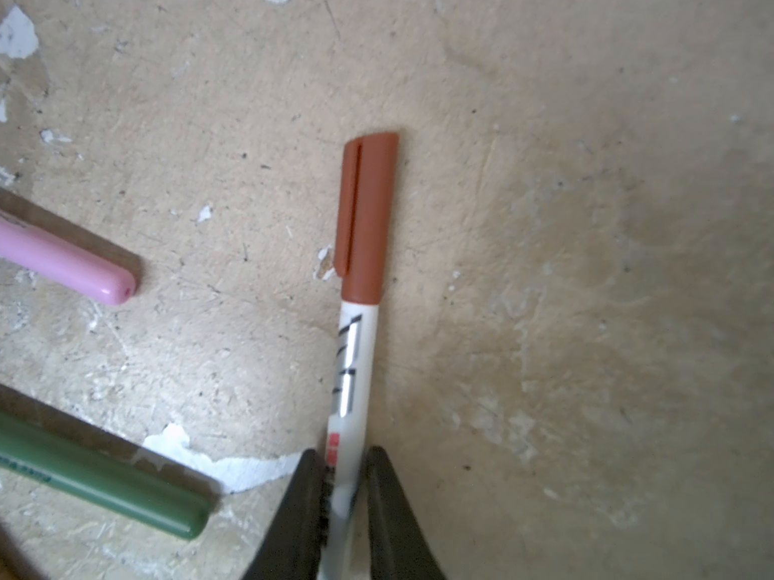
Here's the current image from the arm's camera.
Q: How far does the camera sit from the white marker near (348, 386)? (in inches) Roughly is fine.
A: 3 in.
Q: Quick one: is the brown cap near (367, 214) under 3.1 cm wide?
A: Yep.
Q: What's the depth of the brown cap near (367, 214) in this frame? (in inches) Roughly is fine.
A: 3 in.
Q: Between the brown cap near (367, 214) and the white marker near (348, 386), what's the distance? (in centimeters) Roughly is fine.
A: 4 cm.
